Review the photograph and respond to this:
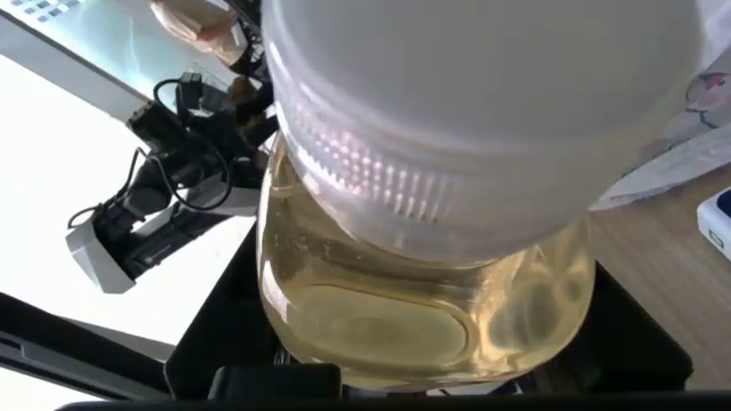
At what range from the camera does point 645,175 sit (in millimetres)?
383

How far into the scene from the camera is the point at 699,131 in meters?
0.421

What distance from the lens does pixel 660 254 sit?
0.390 m

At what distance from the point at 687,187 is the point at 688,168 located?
2.09 inches

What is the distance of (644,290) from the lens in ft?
1.254

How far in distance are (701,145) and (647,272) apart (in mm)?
137

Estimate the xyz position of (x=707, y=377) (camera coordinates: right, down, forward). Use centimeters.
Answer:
(29.8, 15.2, 31.9)

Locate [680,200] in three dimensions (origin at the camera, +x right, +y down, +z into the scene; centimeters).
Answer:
(34.6, -0.2, 40.3)

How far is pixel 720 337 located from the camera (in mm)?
327

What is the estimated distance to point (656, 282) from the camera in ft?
1.243

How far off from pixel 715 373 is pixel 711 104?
297 mm

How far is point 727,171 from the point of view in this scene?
384mm

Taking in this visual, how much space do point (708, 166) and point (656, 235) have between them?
86 millimetres

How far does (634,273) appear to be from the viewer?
1.301 ft
